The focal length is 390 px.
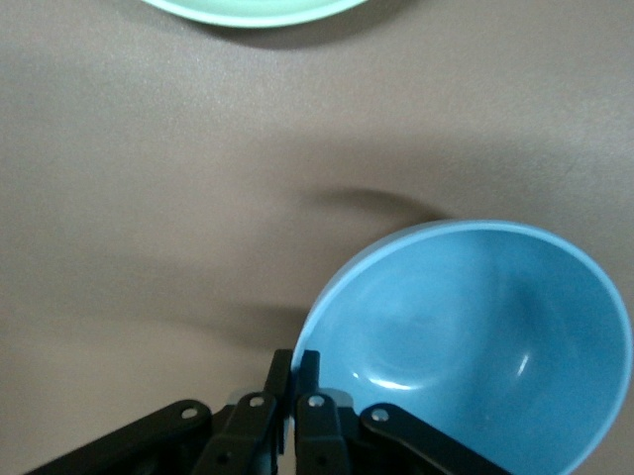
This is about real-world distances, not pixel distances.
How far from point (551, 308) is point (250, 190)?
0.473ft

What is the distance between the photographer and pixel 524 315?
173mm

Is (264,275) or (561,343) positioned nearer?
(561,343)

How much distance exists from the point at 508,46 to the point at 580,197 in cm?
7.8

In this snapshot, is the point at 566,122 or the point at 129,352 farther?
the point at 129,352

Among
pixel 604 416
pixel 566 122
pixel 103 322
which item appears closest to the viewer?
pixel 604 416

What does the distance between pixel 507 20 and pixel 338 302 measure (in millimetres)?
140

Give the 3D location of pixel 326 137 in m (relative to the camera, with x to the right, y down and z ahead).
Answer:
(0.003, -0.048, 0.176)

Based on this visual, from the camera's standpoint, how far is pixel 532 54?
0.534 feet

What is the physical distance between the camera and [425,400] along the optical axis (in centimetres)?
19.2

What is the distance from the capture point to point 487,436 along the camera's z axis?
0.582ft

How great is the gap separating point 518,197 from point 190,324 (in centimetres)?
17.9

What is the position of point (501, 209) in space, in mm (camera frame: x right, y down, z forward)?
(87, -16, 183)

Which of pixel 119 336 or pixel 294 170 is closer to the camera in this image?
pixel 294 170

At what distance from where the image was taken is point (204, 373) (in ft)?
0.713

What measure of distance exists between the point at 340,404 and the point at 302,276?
80mm

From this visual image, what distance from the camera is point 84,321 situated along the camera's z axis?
0.211 m

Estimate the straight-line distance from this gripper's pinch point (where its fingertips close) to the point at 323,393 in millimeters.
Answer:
44

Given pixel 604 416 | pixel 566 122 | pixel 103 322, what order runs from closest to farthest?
pixel 604 416, pixel 566 122, pixel 103 322

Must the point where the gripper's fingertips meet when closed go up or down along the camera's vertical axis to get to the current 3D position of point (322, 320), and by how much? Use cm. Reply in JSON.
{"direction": "up", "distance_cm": 2.7}

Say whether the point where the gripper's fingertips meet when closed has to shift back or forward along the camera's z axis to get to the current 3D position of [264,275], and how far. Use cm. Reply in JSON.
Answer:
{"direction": "forward", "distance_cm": 3.4}

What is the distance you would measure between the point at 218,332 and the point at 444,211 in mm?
134

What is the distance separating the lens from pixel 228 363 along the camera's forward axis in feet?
0.704

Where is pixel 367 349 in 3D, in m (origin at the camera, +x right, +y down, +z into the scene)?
(0.023, 0.053, 0.190)

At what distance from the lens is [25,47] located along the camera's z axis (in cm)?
17.0

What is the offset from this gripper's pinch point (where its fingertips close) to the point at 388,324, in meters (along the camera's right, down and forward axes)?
(0.044, -0.022, 0.023)

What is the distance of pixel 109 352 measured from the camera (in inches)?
8.50
